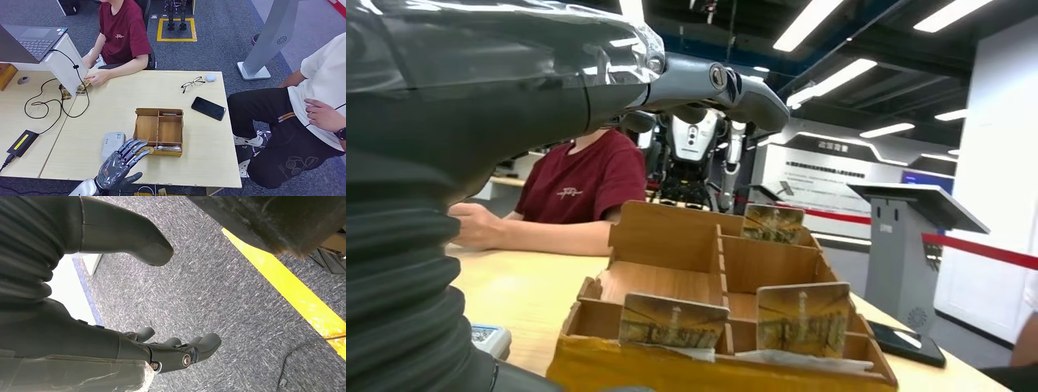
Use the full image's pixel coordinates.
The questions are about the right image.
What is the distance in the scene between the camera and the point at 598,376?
0.19 m

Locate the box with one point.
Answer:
[713, 270]

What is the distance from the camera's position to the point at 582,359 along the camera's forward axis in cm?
18.9

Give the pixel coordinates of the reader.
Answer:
[487,339]

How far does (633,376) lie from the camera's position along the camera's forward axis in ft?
0.63
